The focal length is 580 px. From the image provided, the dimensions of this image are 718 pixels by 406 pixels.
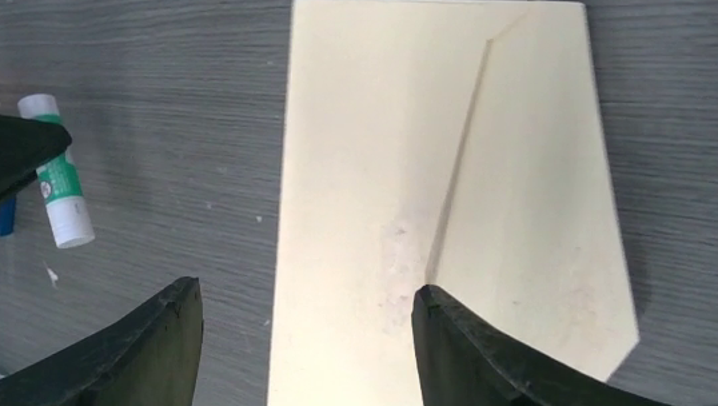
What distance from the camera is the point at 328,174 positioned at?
0.891 ft

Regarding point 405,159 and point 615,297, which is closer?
point 615,297

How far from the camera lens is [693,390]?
0.214 meters

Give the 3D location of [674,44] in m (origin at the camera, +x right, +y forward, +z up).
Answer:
(0.105, 0.202, 0.053)

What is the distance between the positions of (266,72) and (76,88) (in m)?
0.148

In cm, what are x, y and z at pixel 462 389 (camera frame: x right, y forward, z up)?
(1.8, 9.9, -3.2)

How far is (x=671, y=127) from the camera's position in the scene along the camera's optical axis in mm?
206

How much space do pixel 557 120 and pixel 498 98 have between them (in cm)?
2.4

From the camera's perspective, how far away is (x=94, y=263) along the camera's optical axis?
0.368 metres

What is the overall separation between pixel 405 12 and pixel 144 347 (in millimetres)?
188

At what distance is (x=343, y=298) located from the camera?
0.278 meters

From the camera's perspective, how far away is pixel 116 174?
34.4 cm

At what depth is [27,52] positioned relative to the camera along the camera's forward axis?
1.205ft

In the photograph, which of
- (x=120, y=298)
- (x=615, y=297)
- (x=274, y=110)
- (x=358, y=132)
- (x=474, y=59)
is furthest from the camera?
(x=120, y=298)

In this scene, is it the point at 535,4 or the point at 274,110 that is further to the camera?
the point at 274,110

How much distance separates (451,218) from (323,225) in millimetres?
65

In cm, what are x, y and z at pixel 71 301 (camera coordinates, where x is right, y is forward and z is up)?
(-20.2, 38.7, -6.9)

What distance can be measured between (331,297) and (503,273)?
8.6cm

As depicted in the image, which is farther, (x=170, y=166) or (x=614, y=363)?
(x=170, y=166)

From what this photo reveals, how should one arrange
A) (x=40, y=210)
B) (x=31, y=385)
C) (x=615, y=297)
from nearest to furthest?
(x=31, y=385) < (x=615, y=297) < (x=40, y=210)

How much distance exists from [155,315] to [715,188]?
0.611ft

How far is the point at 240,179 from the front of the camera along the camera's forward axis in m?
0.299

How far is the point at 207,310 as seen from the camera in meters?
0.325
